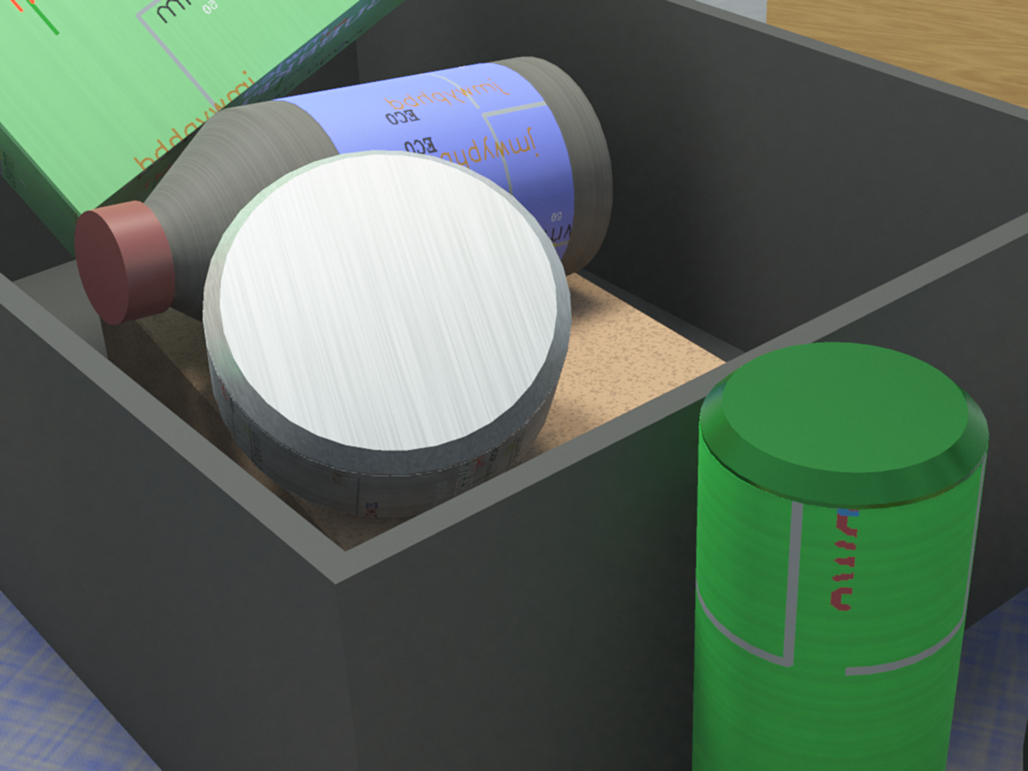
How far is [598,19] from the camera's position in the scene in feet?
1.888

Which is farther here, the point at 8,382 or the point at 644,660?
the point at 8,382

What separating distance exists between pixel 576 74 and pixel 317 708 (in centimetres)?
33.3

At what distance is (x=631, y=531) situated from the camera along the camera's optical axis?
1.114 ft

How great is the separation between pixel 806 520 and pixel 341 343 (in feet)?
0.413

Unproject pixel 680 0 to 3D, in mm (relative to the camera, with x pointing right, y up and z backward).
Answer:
(55, 127, -544)

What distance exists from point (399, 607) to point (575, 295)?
21.4 centimetres

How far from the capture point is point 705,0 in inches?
139.72

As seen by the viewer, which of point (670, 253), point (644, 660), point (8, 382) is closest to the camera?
point (644, 660)

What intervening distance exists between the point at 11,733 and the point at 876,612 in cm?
24.5

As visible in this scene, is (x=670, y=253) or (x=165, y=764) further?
(x=670, y=253)

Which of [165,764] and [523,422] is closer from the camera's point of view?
[523,422]

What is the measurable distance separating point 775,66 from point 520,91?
9.2 cm

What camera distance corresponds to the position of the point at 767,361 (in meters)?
0.321

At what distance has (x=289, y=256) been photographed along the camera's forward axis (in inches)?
14.99

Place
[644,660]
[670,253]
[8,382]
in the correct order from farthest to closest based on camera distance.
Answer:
[670,253]
[8,382]
[644,660]

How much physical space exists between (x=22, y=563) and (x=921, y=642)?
25.7cm

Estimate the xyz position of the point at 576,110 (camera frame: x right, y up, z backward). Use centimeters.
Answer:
(1.8, 8.0, -47.8)

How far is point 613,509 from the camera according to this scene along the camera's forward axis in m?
0.333

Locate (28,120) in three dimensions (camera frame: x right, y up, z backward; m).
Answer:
(-0.129, 0.070, -0.439)

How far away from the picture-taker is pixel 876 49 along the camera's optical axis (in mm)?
2858

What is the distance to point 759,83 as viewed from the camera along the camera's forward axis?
52.5cm

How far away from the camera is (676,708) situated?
0.376m
